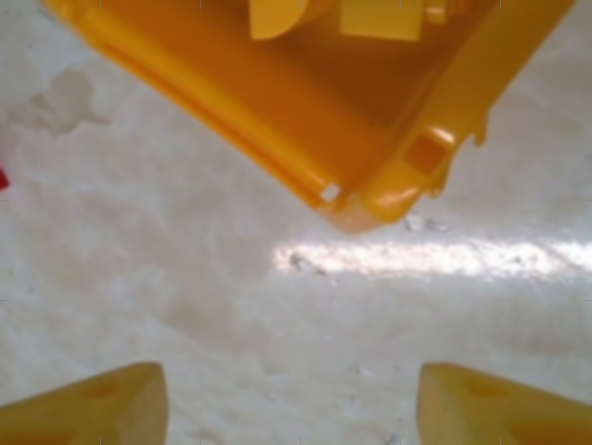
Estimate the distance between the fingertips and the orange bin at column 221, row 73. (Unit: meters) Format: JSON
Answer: {"result_m": 0.100}
